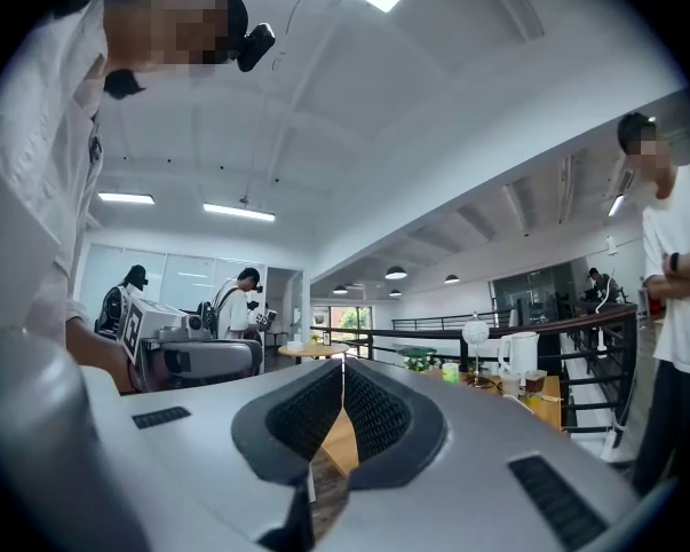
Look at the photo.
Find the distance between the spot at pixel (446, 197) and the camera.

1.44 m

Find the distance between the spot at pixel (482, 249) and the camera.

4.71 m

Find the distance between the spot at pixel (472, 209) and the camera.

3.44 m

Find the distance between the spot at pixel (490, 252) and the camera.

4.52 m

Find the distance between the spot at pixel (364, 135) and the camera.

2.28 m

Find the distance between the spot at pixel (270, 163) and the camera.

2.60 m

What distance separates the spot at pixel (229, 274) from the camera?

3.31 m

